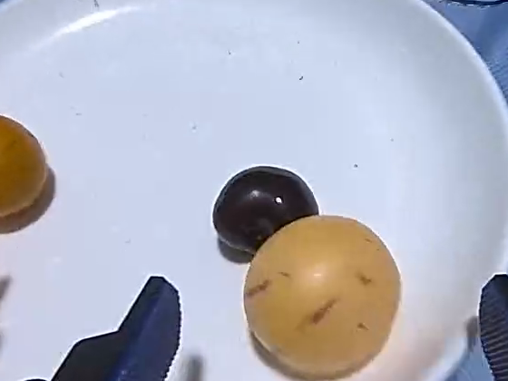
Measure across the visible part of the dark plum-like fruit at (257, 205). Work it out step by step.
True size ≈ 3.2 cm
Edge pixels: (216, 233), (300, 177)
Apparent size = √((300 - 216)² + (233 - 177)²) = 101 px
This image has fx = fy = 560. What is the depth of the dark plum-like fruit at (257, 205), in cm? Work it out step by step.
Distance = focal length · true size / apparent size = 560 · 3.2 / 101 = 17.7 cm
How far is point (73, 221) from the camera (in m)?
0.190
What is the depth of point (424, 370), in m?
0.128
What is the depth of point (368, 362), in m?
0.146
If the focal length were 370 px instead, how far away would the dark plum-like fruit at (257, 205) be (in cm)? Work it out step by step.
Distance = focal length · true size / apparent size = 370 · 3.2 / 101 = 11.7 cm
